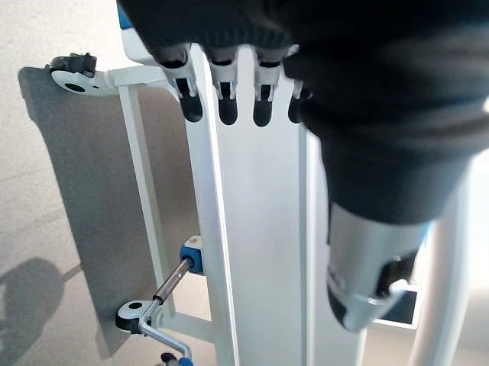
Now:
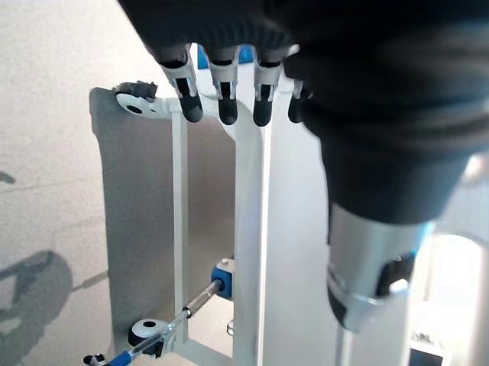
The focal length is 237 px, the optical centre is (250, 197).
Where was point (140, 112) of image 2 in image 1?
[82, 90]
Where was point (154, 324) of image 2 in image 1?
[140, 305]
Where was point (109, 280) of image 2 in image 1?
[84, 272]
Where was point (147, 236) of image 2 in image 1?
[117, 223]
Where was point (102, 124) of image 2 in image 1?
[40, 109]
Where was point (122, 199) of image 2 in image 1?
[80, 188]
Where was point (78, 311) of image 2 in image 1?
[55, 306]
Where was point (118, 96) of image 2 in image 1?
[53, 74]
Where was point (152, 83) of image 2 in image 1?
[87, 54]
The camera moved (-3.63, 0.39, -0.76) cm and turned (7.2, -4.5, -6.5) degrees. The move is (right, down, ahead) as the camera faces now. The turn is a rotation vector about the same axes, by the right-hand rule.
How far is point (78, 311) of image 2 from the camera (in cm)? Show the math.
Same point in image 1: (55, 306)
Lens distortion: small
Corrected for the turn = (55, 306) rotated by (-7.2, 4.5, 6.5) degrees = (62, 314)
Shift in x = 62 - 78 = -16 px
Pixels from centre = 62 - 250 = -188 px
Depth = (focal length × move right - pixels from centre × move ahead) / shift = (237 × (-3.63) - (-188) × (-0.76)) / (-16) = (-860.31 - 142.88) / (-16) = -1003.19 / (-16) = 62.7 cm
